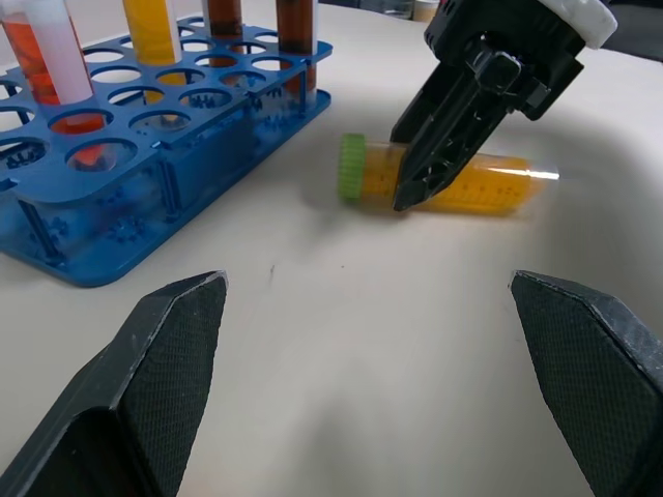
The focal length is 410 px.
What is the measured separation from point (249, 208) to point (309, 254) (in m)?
0.051

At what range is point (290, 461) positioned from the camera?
0.414 ft

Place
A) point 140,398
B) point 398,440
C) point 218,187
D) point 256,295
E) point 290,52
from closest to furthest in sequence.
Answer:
point 140,398 < point 398,440 < point 256,295 < point 218,187 < point 290,52

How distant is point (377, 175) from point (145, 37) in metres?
0.166

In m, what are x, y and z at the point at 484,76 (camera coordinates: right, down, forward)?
(0.062, -0.071, 0.165)

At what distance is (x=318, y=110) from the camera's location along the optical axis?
1.054ft

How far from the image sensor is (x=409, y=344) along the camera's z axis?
6.35 inches

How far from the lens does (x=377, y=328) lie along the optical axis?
167mm

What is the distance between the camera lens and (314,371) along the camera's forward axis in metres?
0.151

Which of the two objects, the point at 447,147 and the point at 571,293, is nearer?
the point at 571,293

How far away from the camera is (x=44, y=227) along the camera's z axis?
0.171m

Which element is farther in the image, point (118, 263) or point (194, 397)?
point (118, 263)

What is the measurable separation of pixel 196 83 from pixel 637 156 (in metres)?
0.309

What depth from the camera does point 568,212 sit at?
23.5 centimetres

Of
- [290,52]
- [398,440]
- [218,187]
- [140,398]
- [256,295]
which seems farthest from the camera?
[290,52]

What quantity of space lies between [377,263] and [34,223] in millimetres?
149

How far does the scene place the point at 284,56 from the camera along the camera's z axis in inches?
11.19

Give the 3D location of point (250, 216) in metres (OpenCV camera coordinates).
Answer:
(-0.044, -0.018, 0.221)

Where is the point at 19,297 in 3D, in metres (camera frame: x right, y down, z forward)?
(-0.133, 0.020, 0.172)

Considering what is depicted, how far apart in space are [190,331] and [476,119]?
155 mm

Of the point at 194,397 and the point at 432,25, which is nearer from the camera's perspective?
the point at 194,397

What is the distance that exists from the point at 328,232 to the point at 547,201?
0.441ft

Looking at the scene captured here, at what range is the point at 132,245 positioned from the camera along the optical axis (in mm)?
193
